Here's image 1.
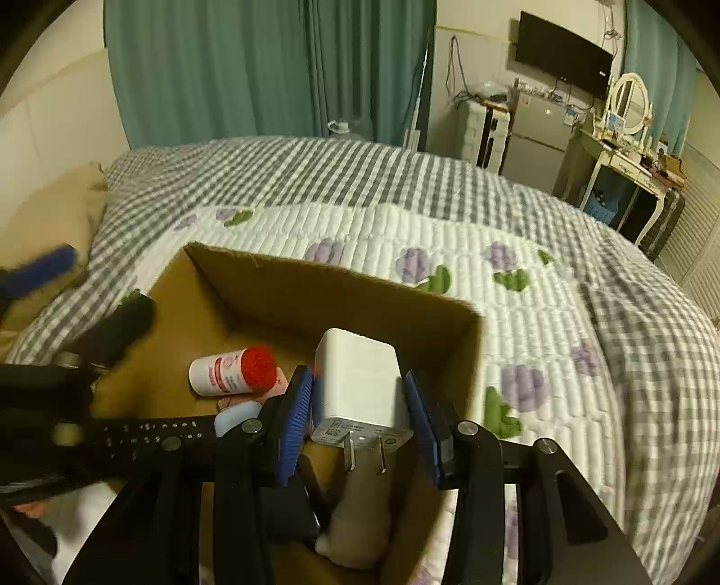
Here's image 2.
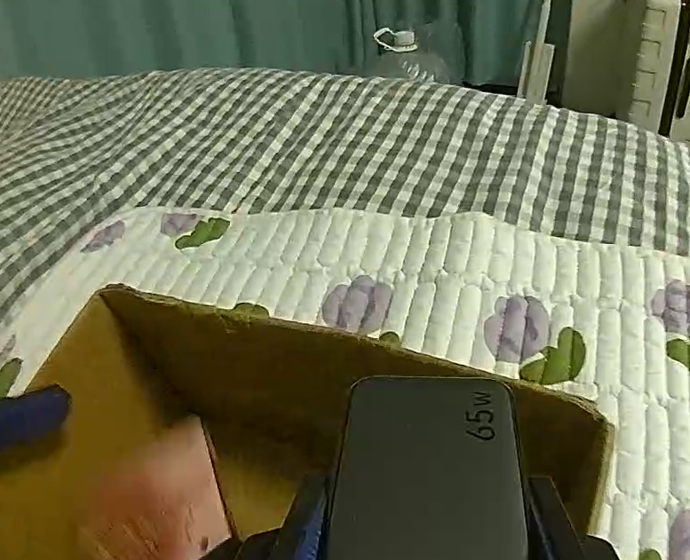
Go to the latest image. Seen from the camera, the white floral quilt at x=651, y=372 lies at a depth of 11in.
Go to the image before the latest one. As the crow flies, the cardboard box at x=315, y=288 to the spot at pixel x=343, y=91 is 86in.
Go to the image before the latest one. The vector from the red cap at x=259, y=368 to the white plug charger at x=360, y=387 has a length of 5in.
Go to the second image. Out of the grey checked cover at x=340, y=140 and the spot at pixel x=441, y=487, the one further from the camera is the grey checked cover at x=340, y=140.
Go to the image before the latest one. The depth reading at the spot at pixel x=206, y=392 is 8in.
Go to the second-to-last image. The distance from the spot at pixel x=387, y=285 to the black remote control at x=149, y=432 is 8in.
